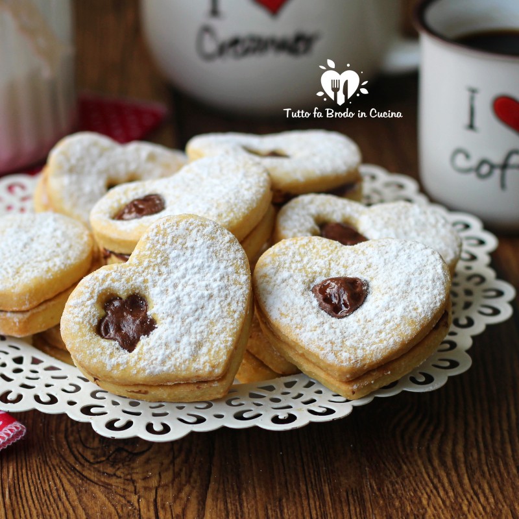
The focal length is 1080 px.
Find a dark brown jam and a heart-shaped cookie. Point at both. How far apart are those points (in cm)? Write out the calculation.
Dark brown jam: pixel (126, 321), depth: about 33.8 cm
Heart-shaped cookie: pixel (353, 309), depth: about 34.2 cm
Difference across the image: about 7.1 cm
Depth difference = 34.2 - 33.8 = 0.4 cm
Distance = sqrt(difference across the image^2 + depth difference^2) = sqrt(7.1^2 + 0.4^2) = 7.1 cm
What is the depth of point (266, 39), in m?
0.458
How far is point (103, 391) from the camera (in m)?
0.345
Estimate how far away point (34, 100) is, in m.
0.453
